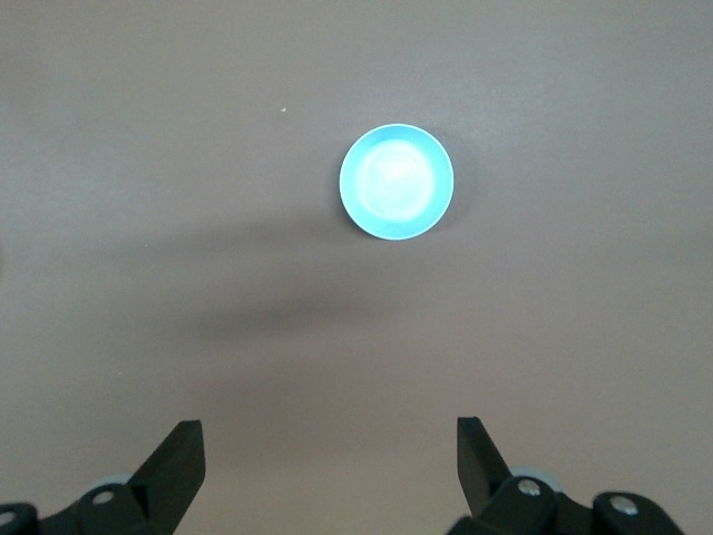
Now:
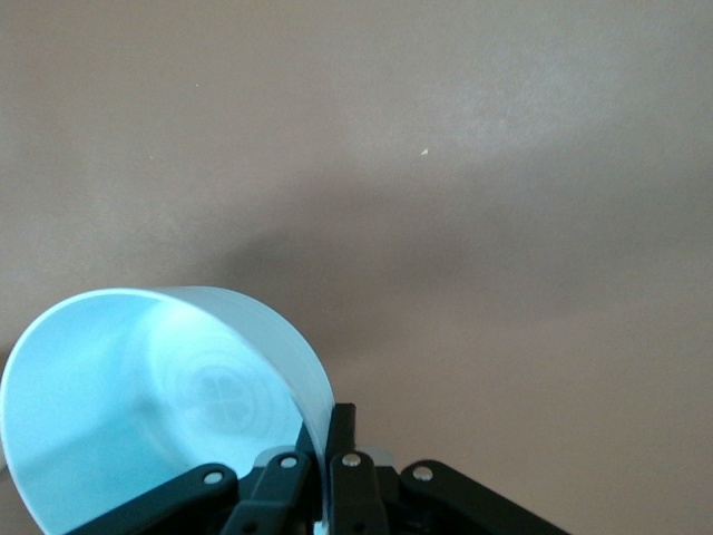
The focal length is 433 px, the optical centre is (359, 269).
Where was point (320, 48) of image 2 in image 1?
[230, 25]
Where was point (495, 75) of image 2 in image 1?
[336, 64]
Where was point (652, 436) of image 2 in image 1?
[411, 316]
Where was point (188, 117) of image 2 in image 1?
[135, 51]
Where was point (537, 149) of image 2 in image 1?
[356, 116]
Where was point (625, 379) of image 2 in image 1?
[397, 275]
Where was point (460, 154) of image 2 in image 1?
[310, 110]
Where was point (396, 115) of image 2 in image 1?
[273, 77]
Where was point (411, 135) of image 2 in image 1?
[281, 92]
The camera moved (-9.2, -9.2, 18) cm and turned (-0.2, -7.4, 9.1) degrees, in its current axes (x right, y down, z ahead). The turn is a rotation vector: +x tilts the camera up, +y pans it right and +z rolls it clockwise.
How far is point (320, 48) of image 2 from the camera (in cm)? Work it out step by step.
Match in image 1: (230, 25)
Lens distortion: small
Corrected for the turn = (230, 25) rotated by (0.2, 7.4, -9.1) degrees = (253, 50)
Shift in x = 253 - 320 = -67 px
Pixels from centre = 253 - 359 = -106 px
Depth = (focal length * move right - pixels from centre * move ahead) / shift = (433 * (-9.2) - (-106) * 18) / (-67) = (-3983.6 - (-1908)) / (-67) = -2075.6 / (-67) = 31.0 cm
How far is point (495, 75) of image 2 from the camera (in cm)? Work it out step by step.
Match in image 1: (336, 64)
Lens distortion: small
Corrected for the turn = (336, 64) rotated by (0.2, 7.4, -9.1) degrees = (360, 65)
Shift in x = 360 - 495 = -135 px
Pixels from centre = 360 - 359 = 1 px
Depth = (focal length * move right - pixels from centre * move ahead) / shift = (433 * (-9.2) - 1 * 18) / (-135) = (-3983.6 - 18) / (-135) = -4001.6 / (-135) = 29.6 cm
